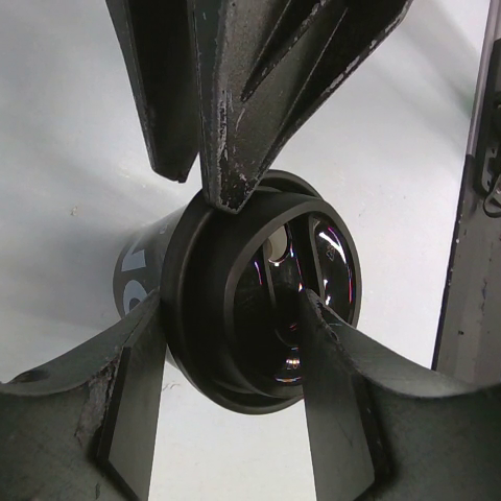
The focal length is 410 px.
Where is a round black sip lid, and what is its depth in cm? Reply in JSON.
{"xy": [237, 270], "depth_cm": 12.4}
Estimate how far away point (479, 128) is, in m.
0.436
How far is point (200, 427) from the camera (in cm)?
23.8
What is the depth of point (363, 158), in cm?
33.2
